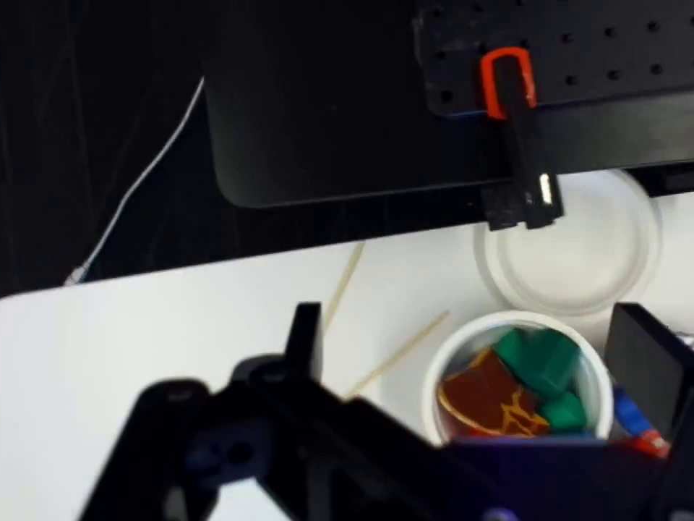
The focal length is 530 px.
### Measure the straight-line distance from the point at 98,311 to the table at 71,347.
They're about 1.8 inches apart.

### What is the depth value of the point at 329,146?
The depth is 14.5 inches.

### Depth of the table at 71,347 from the viewer?
Estimated at 20.4 inches.

### is the point at 4,115 nearer to camera compared to the point at 693,242
No.

### I need to know: is the point at 307,162 nearer the camera than the point at 98,311 is?
Yes.

### how far is it the point at 307,162 to the point at 463,409
Looks like 9.8 inches.

